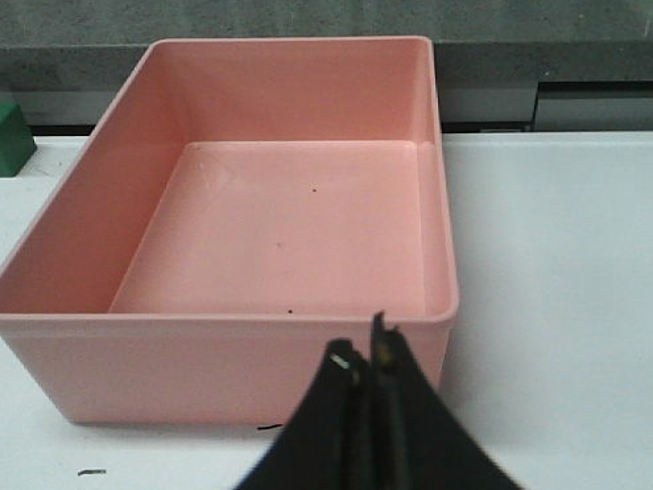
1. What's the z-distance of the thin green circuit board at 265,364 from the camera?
Not in frame.
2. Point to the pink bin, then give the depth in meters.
222,350, 0.332 metres
